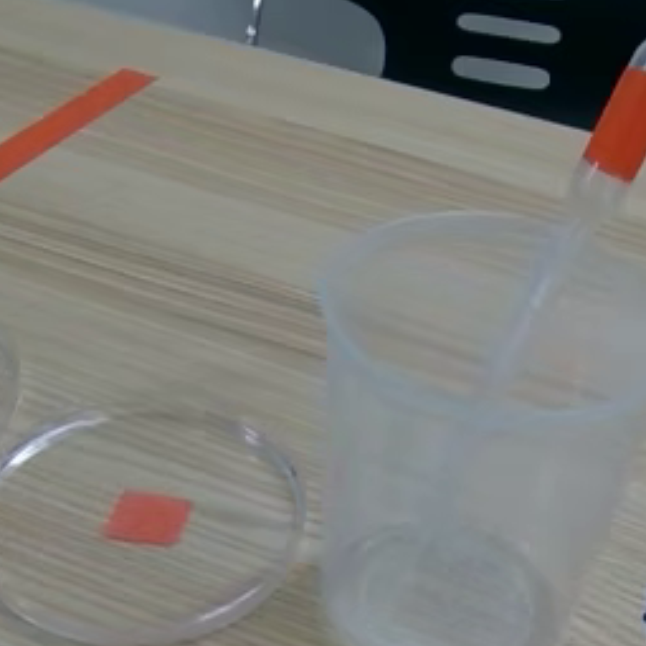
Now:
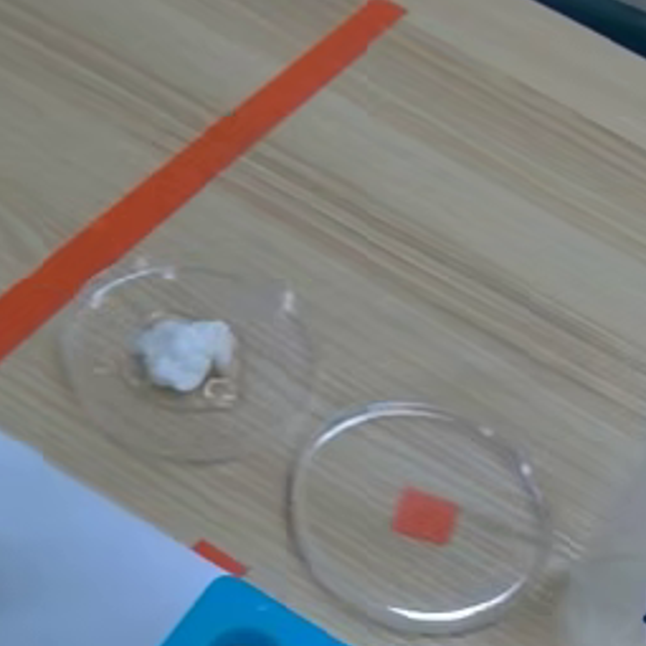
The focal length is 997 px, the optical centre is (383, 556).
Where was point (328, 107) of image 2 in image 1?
[57, 160]
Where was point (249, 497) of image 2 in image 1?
out of view
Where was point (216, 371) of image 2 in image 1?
out of view
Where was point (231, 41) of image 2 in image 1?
out of view
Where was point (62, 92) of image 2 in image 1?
out of view
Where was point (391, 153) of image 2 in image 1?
[127, 189]
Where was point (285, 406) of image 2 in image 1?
out of view
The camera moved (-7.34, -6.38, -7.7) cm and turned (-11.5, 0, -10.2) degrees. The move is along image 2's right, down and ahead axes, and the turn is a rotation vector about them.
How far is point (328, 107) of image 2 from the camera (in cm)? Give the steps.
Match in image 1: (57, 160)
Lens distortion: small
Corrected for the turn = (57, 160) rotated by (11.5, 0, 10.2) degrees = (122, -155)
Disparity in y = -155 - 107 = -262 px
Pixels from centre = -155 - 556 = -711 px
Depth = (focal length · move down - pixels from centre · move ahead) / disparity = (997 · (-6.38) - (-711) · (-7.7)) / (-262) = (-6360.86 - 5474.7) / (-262) = -11835.56 / (-262) = 45.2 cm
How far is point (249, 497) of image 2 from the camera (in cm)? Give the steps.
Match in image 1: out of view, so can't triangulate
Depth ≈ 33.9 cm
